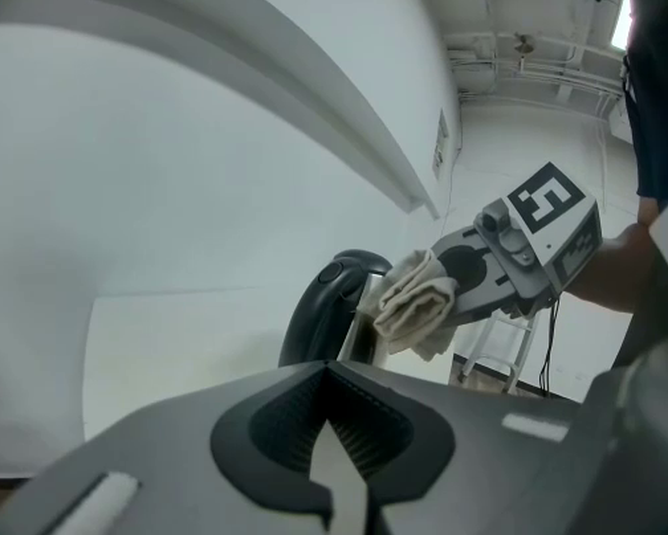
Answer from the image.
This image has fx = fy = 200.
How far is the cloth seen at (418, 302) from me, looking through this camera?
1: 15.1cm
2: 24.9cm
1: 15.1cm
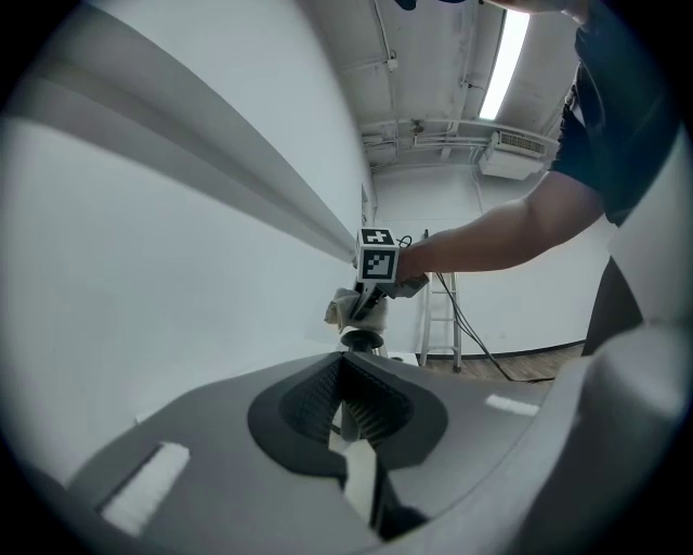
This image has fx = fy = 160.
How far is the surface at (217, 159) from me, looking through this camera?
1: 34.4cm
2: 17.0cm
1: 34.4cm
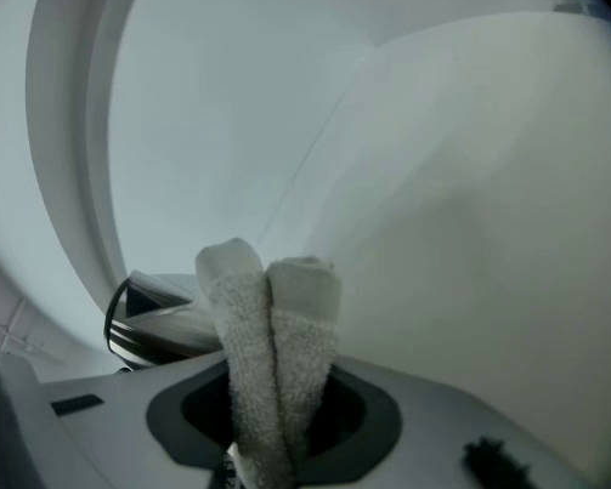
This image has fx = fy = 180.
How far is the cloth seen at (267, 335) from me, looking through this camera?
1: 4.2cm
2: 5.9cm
2: 5.9cm
